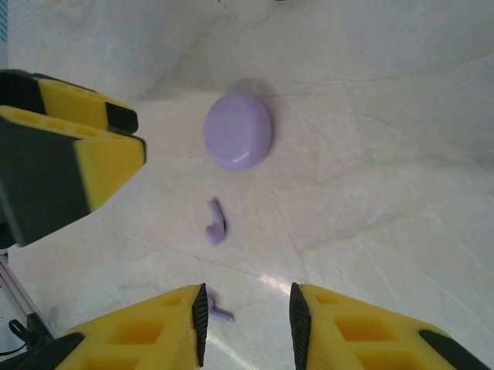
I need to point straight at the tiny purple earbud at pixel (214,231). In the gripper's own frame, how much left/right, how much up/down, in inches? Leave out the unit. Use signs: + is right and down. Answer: -0.9, 2.1
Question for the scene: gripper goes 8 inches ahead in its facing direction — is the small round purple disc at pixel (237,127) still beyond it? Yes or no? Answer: no
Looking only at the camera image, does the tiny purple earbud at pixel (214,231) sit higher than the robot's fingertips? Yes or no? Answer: yes
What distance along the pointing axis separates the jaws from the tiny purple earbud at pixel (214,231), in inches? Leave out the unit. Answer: 4.4
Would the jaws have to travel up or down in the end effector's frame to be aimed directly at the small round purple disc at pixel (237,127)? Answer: up
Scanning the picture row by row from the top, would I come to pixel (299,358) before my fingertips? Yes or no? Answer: no
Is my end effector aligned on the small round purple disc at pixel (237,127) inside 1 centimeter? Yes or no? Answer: no
